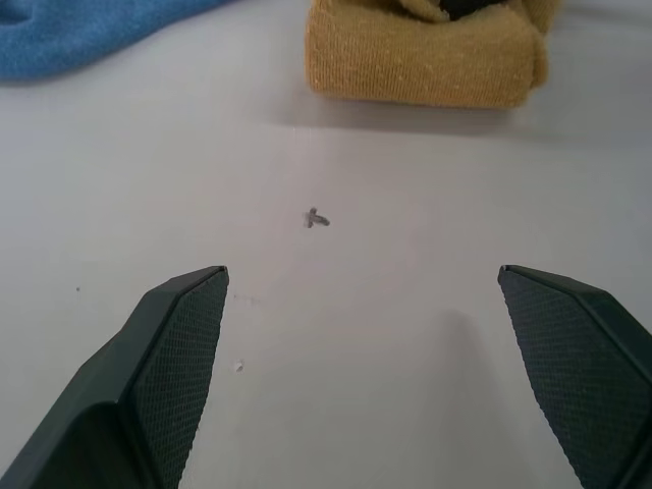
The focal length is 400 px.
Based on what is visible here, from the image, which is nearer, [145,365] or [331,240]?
[145,365]

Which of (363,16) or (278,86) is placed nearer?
(363,16)

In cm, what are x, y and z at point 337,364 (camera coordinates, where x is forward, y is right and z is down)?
(11.1, 0.3, 3.3)

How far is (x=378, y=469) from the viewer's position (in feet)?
0.316

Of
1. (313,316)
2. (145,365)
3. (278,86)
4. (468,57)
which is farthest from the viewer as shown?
(278,86)

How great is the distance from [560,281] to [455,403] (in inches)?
1.64

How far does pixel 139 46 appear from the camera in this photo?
0.604 feet

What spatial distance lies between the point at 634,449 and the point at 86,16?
24.2cm

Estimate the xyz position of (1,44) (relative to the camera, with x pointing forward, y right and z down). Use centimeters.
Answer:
(17.5, -14.3, -8.9)

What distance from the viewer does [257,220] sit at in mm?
136

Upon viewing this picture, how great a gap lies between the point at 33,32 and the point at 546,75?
0.709ft

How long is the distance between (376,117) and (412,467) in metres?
0.119

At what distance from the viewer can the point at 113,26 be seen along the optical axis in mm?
181

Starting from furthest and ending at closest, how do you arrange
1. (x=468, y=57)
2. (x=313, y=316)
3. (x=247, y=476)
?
(x=468, y=57) > (x=313, y=316) > (x=247, y=476)

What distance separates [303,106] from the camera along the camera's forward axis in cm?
16.1

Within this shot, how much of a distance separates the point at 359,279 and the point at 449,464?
54mm

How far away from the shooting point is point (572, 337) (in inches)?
2.90

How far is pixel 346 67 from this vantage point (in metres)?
0.143

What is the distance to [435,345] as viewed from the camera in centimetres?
11.3

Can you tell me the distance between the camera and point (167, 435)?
0.065m

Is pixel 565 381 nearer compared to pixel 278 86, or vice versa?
pixel 565 381

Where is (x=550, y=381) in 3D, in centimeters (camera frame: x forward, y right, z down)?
(8.1, 4.5, 2.7)

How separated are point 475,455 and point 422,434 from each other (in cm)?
1.3
